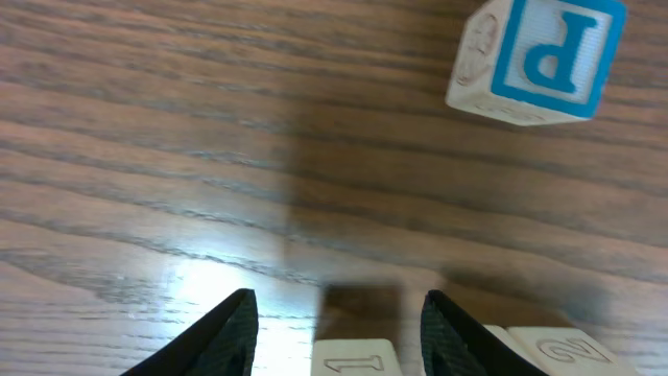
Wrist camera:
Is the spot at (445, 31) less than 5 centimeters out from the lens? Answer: No
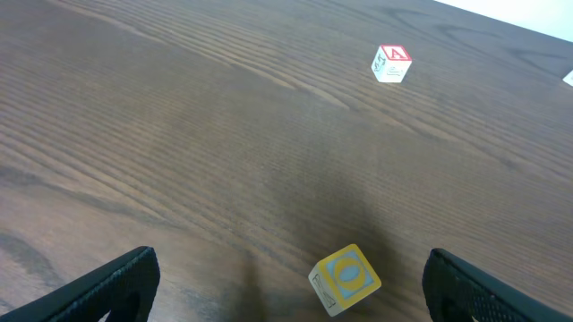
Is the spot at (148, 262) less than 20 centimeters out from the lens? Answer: Yes
